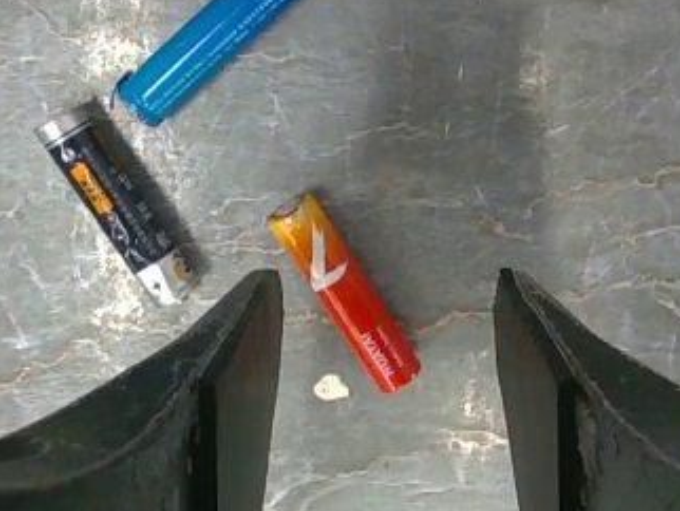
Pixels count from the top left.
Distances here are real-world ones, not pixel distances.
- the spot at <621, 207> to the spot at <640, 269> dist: 0.5 inches
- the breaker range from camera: breaker not found
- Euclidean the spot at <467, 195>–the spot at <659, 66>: 1.8 inches
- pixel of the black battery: <112, 205>
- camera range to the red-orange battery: 6.4 inches
